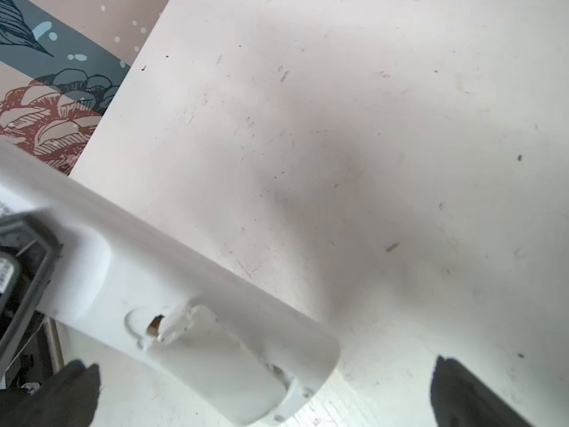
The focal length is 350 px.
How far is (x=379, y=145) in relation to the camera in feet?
0.708

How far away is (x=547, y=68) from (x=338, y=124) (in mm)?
113

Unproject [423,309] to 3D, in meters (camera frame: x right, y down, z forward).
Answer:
(0.068, 0.043, 0.182)

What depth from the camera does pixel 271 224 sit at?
0.248 metres

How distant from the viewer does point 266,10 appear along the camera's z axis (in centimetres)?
31.4

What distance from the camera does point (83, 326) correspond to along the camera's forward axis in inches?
4.99

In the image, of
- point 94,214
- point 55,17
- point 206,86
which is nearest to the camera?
point 94,214

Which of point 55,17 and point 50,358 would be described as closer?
point 50,358

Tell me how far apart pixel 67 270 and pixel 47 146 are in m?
0.502

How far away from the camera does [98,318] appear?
0.125 m

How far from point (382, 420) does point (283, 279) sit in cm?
8.8

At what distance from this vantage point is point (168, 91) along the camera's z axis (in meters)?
0.380

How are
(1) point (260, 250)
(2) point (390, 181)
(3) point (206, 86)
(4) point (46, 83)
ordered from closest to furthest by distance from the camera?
(2) point (390, 181) → (1) point (260, 250) → (3) point (206, 86) → (4) point (46, 83)

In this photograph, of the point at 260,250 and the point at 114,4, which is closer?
the point at 260,250

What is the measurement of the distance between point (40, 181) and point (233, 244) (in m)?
0.166

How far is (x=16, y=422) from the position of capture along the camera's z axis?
0.232ft

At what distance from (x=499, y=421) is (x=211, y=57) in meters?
0.353

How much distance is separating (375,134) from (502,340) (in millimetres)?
119

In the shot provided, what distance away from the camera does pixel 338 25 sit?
259 millimetres

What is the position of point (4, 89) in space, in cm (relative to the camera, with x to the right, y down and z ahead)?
(-38.4, -15.8, 43.9)

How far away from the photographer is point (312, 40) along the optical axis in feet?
0.889

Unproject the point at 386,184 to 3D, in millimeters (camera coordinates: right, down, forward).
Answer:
(59, -17, 207)
